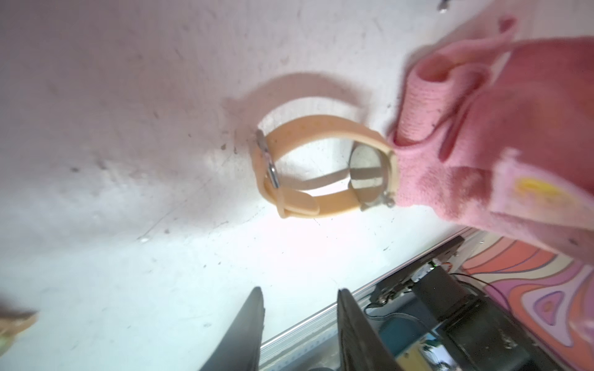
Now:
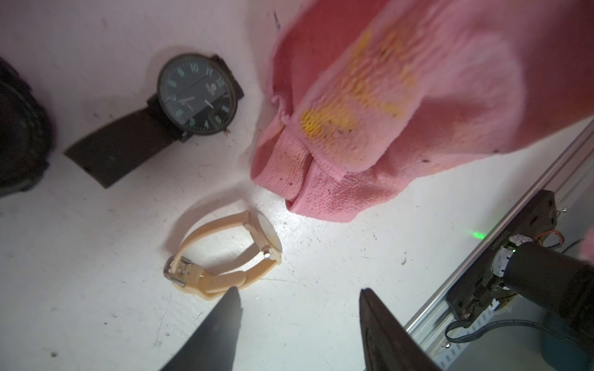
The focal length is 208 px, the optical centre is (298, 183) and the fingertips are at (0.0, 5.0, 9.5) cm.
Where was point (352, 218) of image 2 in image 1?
[412, 204]
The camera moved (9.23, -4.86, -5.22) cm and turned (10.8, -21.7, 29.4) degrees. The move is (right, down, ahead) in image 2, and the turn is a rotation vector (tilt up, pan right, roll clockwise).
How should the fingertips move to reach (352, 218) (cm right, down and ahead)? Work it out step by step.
In image 1: (412, 204)
Lens distortion: small
Corrected for the turn = (412, 204) rotated by (-10.8, 21.7, -29.4) degrees = (553, 151)
Parallax in x = 553 - 352 = 201 px
Pixels from centre = 553 - 298 = 255 px
Depth = (focal length · move right - pixels from centre · move ahead) / parallax = (208 · 9.23 - 255 · (-5.22)) / 201 = (1919.84 - (-1331.1)) / 201 = 3250.94 / 201 = 16.2 cm
Right of the camera = (x - centre x) · depth / focal length = (352 - 298) · 16.2 / 208 = 4.2 cm
Down from the camera = (y - centre y) · depth / focal length = (218 - 183) · 16.2 / 208 = 2.7 cm
From the fingertips = (right, down, depth) - fingertips = (4.2, 2.7, 16.2) - (0.0, 5.0, 9.5) = (4.2, -2.3, 6.7) cm
Would closing now pinch that exact spot? no
